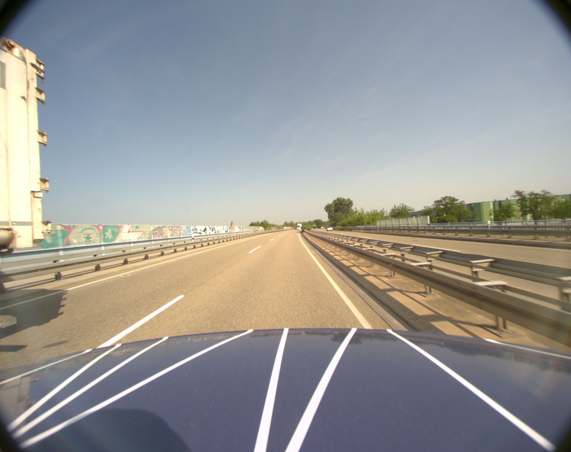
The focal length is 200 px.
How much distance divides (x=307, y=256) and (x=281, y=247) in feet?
18.4

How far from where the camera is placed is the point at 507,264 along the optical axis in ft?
24.5

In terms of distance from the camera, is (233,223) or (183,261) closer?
(183,261)

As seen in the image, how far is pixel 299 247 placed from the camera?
1548 centimetres

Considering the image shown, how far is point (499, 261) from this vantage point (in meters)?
8.06

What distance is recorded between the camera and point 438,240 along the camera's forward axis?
1640 cm

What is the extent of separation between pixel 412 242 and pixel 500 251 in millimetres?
6512

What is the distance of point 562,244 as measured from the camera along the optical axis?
9874 millimetres

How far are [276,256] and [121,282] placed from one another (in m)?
6.67

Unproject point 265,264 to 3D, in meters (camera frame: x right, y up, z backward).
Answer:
(-0.95, -1.62, -8.89)

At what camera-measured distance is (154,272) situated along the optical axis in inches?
324

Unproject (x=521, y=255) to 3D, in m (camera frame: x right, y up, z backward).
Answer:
(10.52, -1.23, -9.00)

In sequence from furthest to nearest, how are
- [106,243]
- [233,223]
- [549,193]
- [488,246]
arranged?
[549,193] > [233,223] > [488,246] > [106,243]

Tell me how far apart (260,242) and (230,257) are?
10.2 metres

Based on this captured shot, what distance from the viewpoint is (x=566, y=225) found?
10630 millimetres

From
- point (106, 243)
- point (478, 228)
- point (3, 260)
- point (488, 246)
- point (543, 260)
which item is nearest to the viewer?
point (3, 260)

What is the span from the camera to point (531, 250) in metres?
9.92

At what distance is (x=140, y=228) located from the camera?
46.1 ft

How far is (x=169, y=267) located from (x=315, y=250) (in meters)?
8.21

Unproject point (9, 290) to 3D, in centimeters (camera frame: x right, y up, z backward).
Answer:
(-875, -195, -634)

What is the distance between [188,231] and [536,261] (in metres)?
23.4

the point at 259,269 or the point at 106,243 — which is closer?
the point at 259,269

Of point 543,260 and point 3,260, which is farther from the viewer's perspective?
point 543,260
